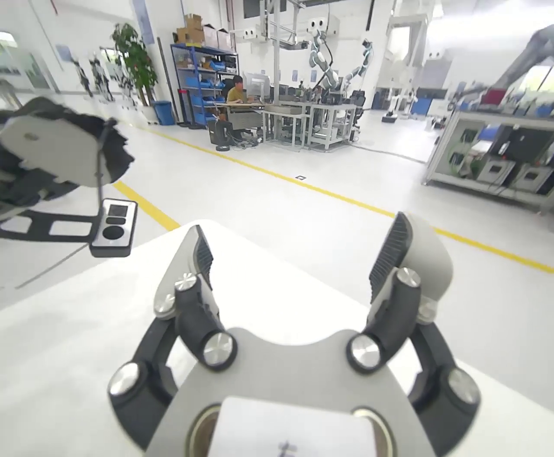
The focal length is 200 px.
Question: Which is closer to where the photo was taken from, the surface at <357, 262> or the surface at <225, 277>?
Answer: Pretty sure it's the surface at <225, 277>.

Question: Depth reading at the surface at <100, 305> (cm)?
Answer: It's 36.2 cm away.

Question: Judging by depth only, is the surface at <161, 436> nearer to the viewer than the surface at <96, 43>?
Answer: Yes.

